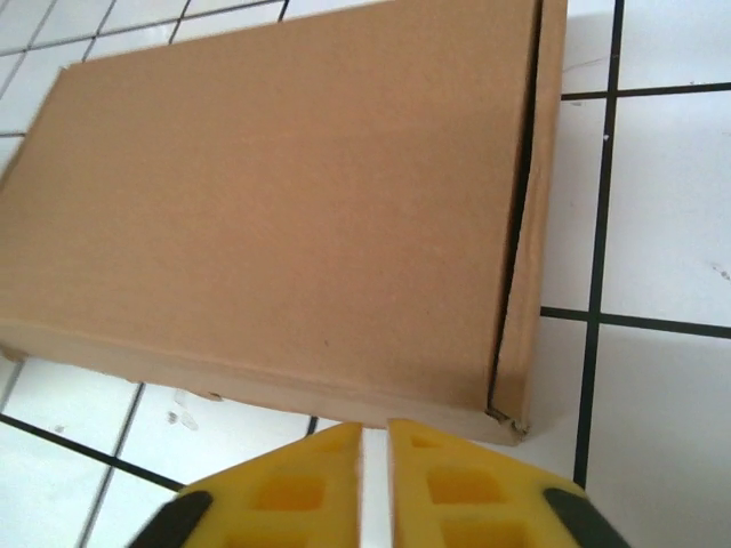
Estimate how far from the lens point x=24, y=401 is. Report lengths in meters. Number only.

0.251

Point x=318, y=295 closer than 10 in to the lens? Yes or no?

yes

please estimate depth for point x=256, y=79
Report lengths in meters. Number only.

0.198

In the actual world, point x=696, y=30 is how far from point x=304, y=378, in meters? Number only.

0.213

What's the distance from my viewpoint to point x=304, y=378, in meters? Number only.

0.136

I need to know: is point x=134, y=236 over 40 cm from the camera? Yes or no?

no

